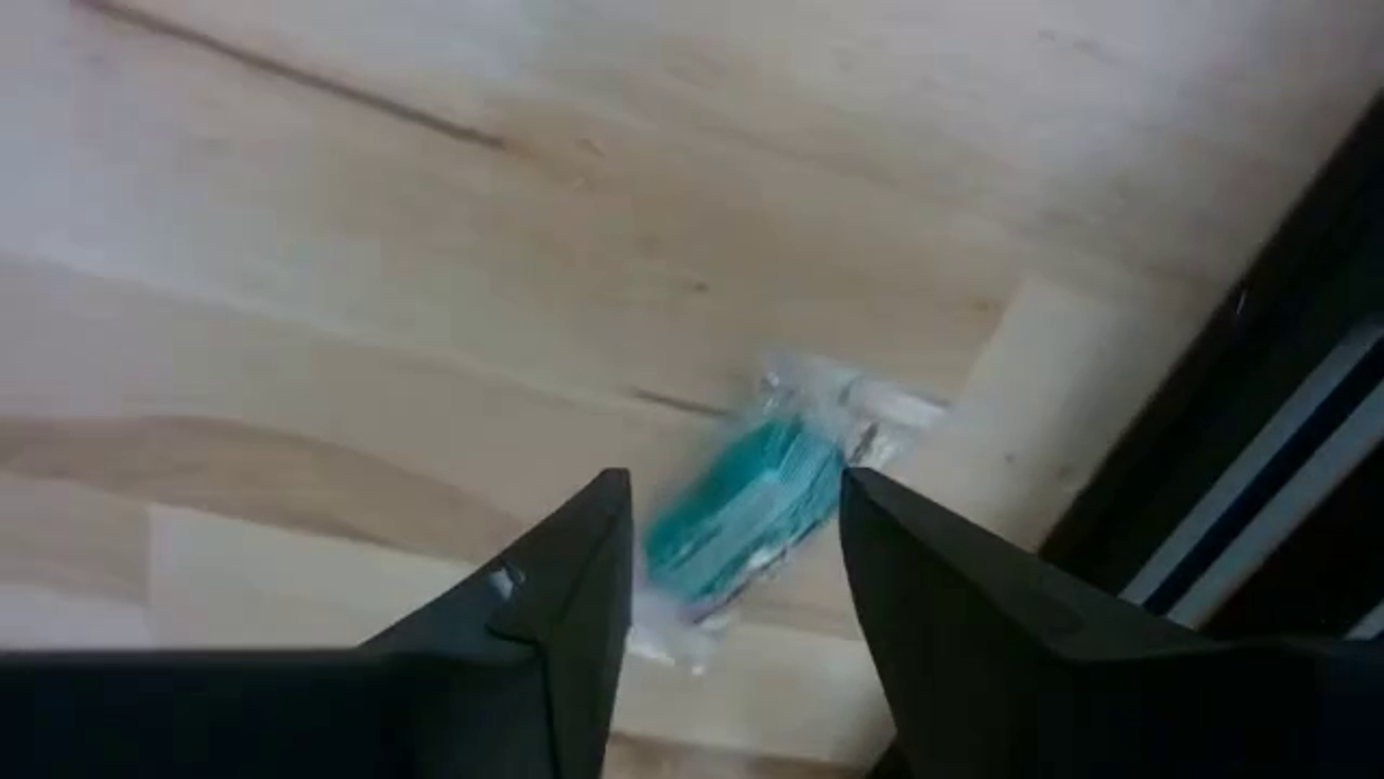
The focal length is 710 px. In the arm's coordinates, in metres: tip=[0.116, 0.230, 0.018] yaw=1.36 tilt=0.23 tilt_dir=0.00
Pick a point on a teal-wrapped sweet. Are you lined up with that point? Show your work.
Teal-wrapped sweet: at (736, 513)
Spot straight below the gripper: (739, 403)
Gap right in the picture ≈ 0.000 m
Gap up in the picture ≈ -0.024 m
Picture right, in the arm's axes = (cos(yaw), sin(yaw)) = (cos(1.36), sin(1.36)) = (0.209, 0.978)
Picture up, in the arm's axes = (-sin(yaw), cos(yaw)) = (-0.978, 0.209)
Move = gap right · picture right + gap up · picture up = 0.000 · (0.209, 0.978) + (-0.024) · (-0.978, 0.209) = (0.023, -0.005) m
Target = tip + move = (0.116, 0.230) + (0.023, -0.005) = (0.139, 0.225) m
Length of the move = √(0.023² + (-0.005)²) = 0.024 m
Lined up (within 0.02 m)? 0.024 ≥ 0.02, so no
